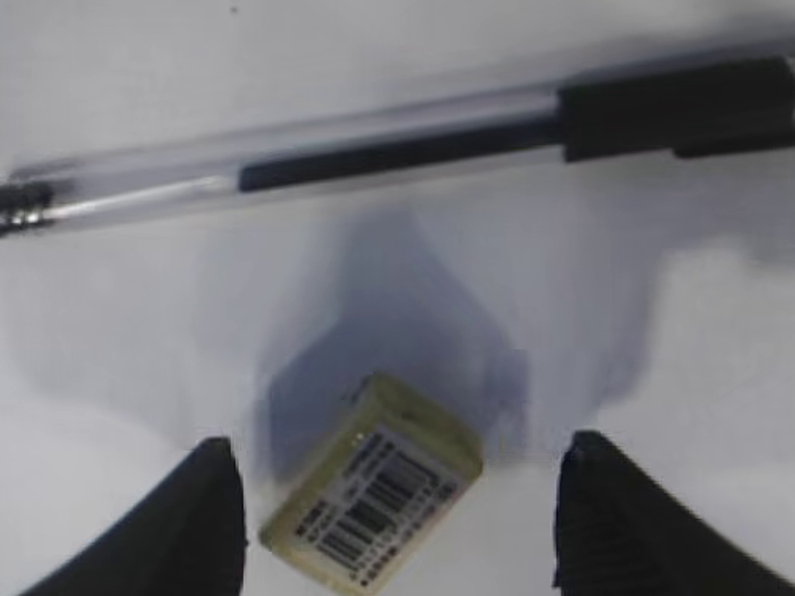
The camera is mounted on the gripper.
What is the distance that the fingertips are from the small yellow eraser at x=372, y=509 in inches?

0.4

